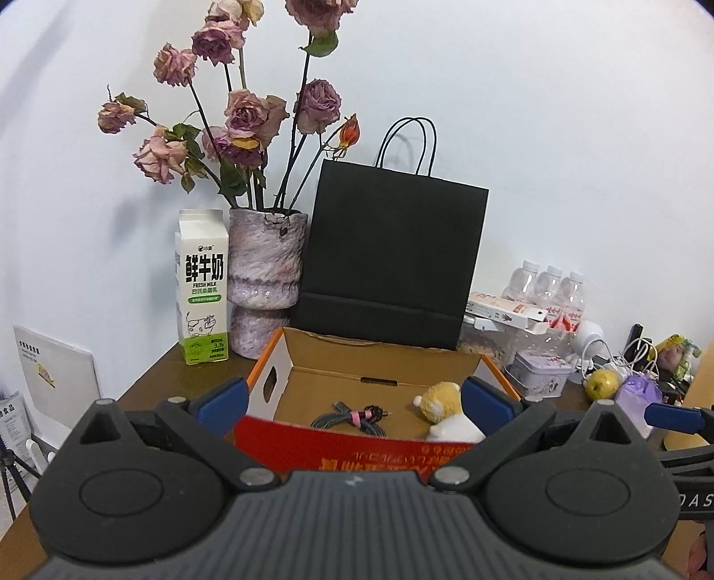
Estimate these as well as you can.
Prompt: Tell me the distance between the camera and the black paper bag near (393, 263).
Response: approx. 49cm

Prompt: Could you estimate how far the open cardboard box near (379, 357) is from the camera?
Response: approx. 50cm

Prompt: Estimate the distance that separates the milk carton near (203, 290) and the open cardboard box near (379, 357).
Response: approx. 28cm

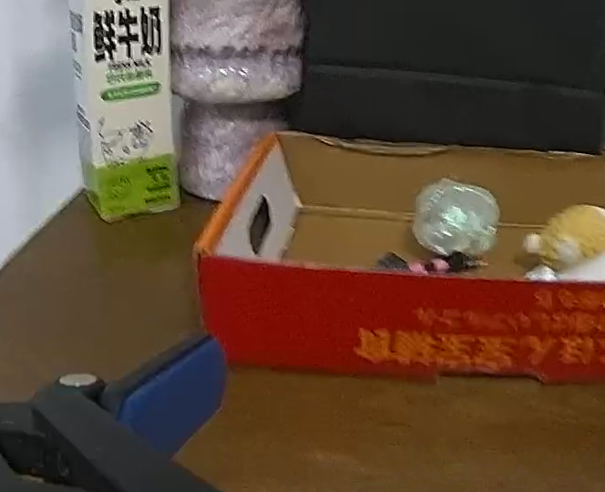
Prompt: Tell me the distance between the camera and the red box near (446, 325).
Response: approx. 35cm

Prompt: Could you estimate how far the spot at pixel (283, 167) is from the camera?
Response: approx. 56cm

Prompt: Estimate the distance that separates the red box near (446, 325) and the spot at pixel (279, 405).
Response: approx. 10cm

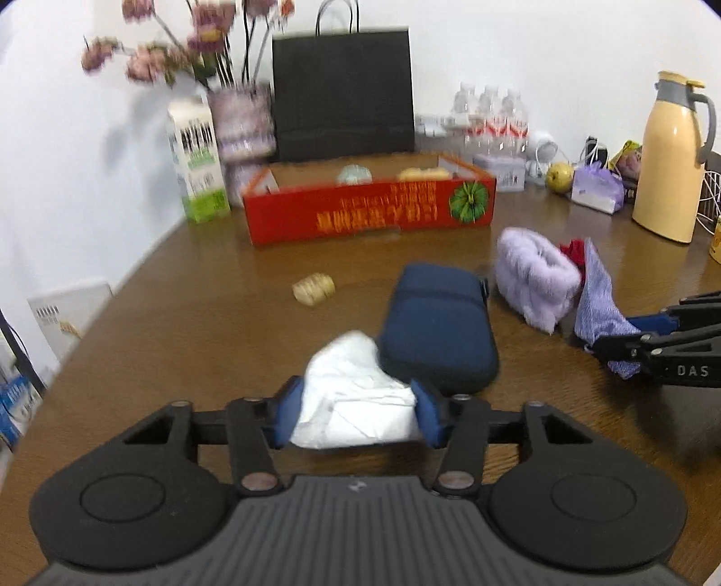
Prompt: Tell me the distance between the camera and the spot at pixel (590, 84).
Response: approx. 61cm

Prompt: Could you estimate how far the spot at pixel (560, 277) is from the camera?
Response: approx. 21cm

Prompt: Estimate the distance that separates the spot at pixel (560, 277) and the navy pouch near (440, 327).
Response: approx. 10cm

